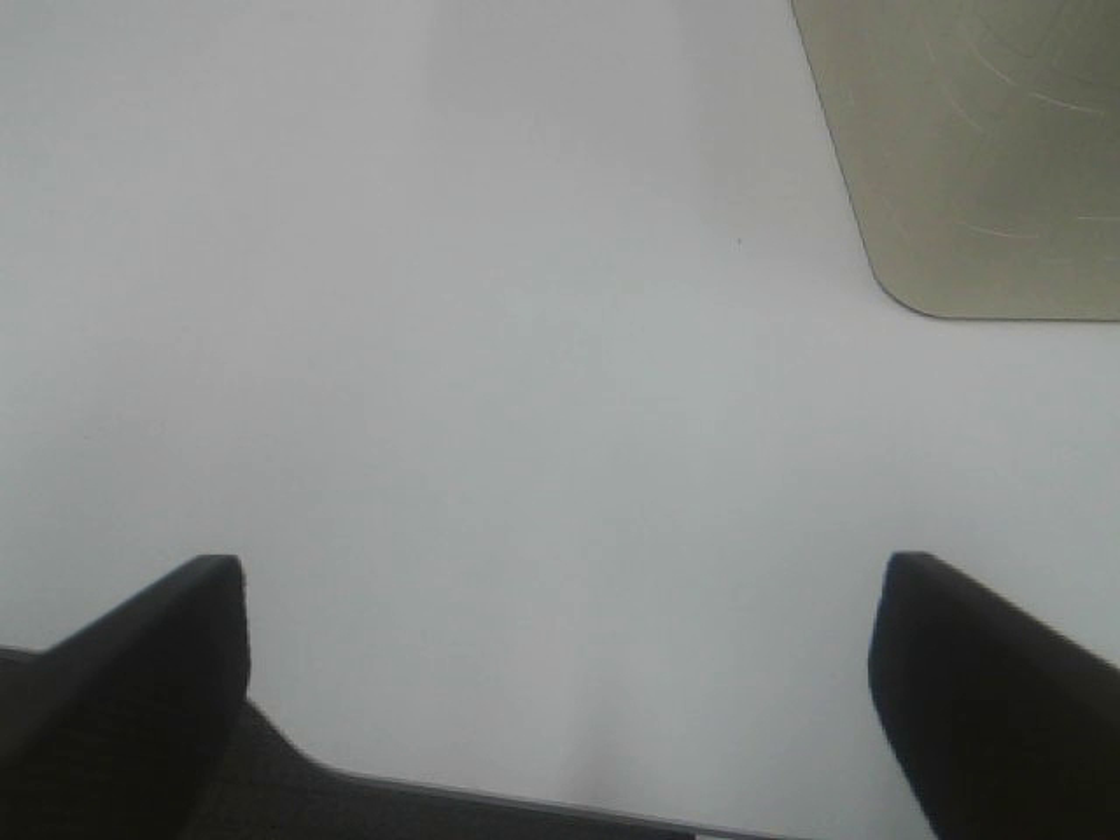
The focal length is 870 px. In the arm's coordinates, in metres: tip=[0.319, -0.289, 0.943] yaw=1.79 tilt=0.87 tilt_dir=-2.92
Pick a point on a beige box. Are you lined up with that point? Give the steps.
Beige box: at (982, 142)
Spot straight below the gripper: (549, 774)
Gap right in the picture ≈ 0.166 m
Gap up in the picture ≈ 0.214 m
Picture right, in the arm's axes = (cos(yaw), sin(yaw)) = (cos(1.79), sin(1.79)) = (-0.217, 0.976)
Picture up, in the arm's axes = (-sin(yaw), cos(yaw)) = (-0.976, -0.217)
Move = gap right × picture right + gap up × picture up = 0.166 × (-0.217, 0.976) + 0.214 × (-0.976, -0.217) = (-0.245, 0.116) m
Target = tip + move = (0.319, -0.289) + (-0.245, 0.116) = (0.074, -0.173) m
Distance to move = √((-0.245)² + 0.116²) = 0.271 m
Lined up (within 0.02 m)? 0.271 ≥ 0.02, so no
